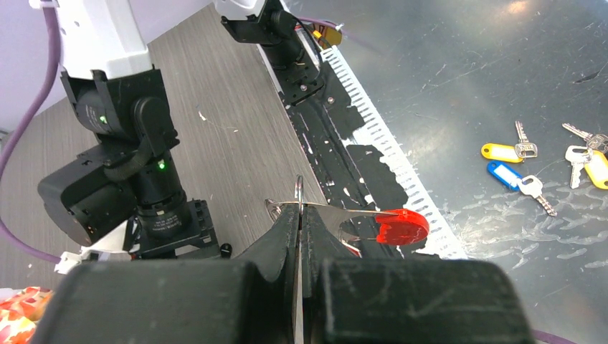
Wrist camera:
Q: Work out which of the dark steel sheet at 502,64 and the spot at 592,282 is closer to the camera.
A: spot at 592,282
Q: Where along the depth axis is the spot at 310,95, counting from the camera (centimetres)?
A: 52.2
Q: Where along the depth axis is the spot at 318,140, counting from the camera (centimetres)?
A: 49.2
